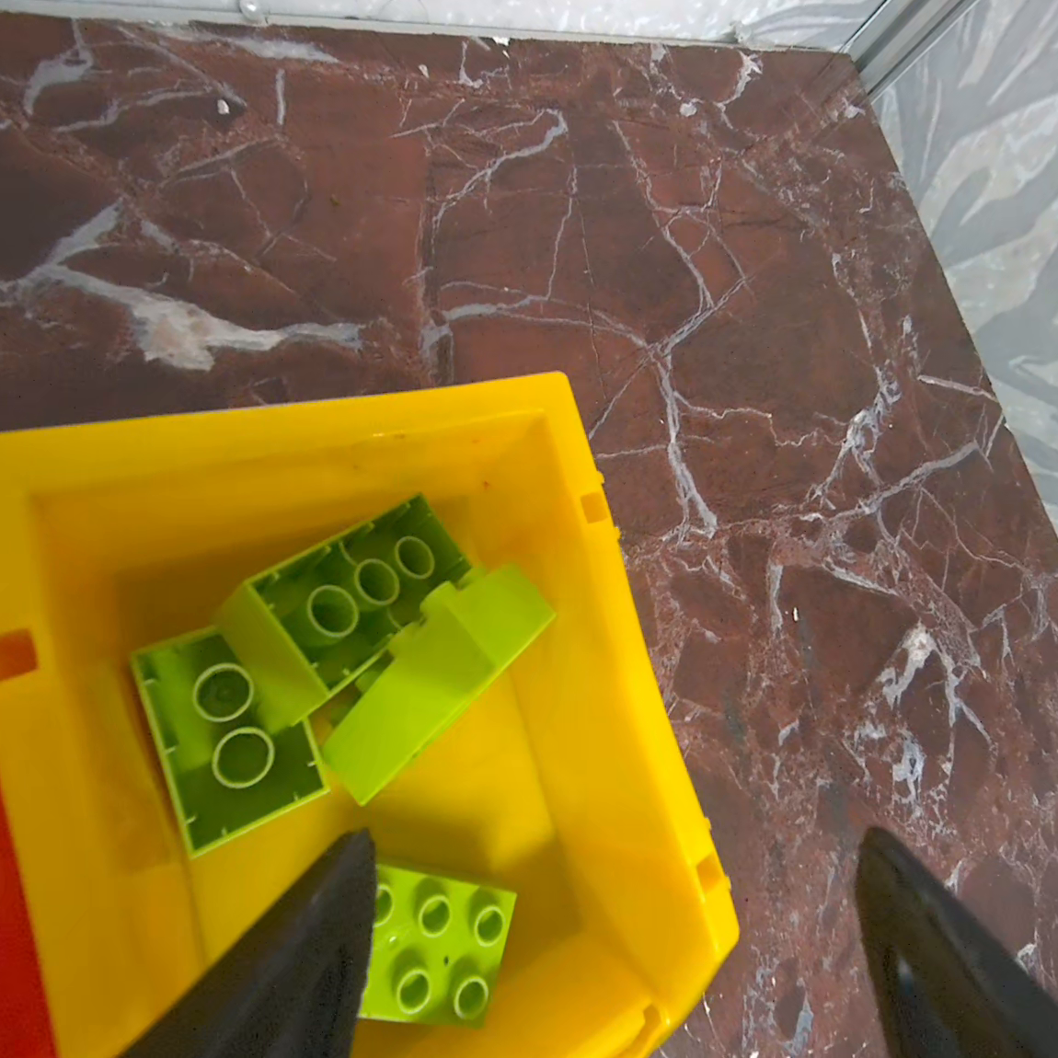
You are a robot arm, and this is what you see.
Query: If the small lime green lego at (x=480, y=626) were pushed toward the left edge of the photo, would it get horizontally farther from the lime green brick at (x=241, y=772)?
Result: no
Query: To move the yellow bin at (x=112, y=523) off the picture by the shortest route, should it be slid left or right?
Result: left
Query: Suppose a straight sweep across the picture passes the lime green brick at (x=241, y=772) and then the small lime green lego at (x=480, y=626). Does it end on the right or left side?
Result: right
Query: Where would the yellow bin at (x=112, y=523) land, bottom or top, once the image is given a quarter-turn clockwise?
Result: top
